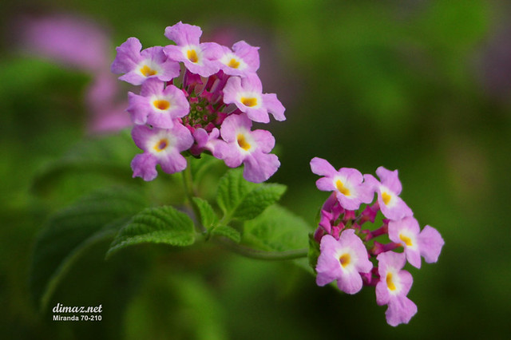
**Question:** Distance of the five-petaled flower at pixel (247, 148) from the lens?
[a] 2 inches
[b] 5 inches
[c] 3 inches
[d] 8 inches
**Answer:** b

**Question:** What's the depth of the pink flower cluster at pixel (198, 104) in this frame?
[a] 41 inches
[b] 11 inches
[c] 21 inches
[d] 5 inches
**Answer:** d

**Question:** Find the distance between the flower stem at pixel (191, 195) and the camera.
[a] 8 inches
[b] 5 inches
[c] 4 inches
[d] 12 inches
**Answer:** b

